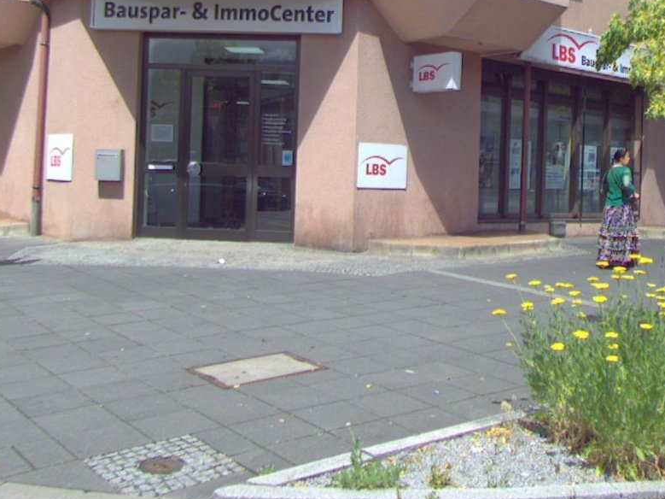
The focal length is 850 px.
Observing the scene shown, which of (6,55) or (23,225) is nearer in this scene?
(23,225)

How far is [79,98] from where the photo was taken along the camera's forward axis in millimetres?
12319

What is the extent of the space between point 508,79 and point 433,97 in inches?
85.5

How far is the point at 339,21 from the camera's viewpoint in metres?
11.6

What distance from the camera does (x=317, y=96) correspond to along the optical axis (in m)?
11.9

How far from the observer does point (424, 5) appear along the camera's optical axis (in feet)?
37.4

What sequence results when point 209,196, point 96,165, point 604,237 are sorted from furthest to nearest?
point 209,196 > point 96,165 > point 604,237

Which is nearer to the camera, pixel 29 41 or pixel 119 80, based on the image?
pixel 119 80

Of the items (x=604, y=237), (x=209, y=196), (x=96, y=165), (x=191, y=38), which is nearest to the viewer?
(x=604, y=237)

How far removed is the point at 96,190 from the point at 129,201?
516 mm

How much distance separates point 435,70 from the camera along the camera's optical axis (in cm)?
1207

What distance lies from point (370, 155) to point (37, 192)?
530cm

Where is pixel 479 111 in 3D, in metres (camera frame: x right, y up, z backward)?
(2.39, 2.14, -13.51)

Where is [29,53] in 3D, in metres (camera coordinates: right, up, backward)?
(-4.98, 3.11, -13.95)

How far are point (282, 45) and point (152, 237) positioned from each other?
12.3ft

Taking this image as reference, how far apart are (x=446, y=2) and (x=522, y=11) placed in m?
1.32

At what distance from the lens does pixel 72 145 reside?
40.8 ft

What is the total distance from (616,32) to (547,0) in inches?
229

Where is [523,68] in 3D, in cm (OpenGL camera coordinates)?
(328, 296, -1414)

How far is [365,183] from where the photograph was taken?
39.6 ft

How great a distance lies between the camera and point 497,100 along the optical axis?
47.2 ft

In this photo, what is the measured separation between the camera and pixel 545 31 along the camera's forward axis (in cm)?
1354

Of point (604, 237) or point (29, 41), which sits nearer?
point (604, 237)
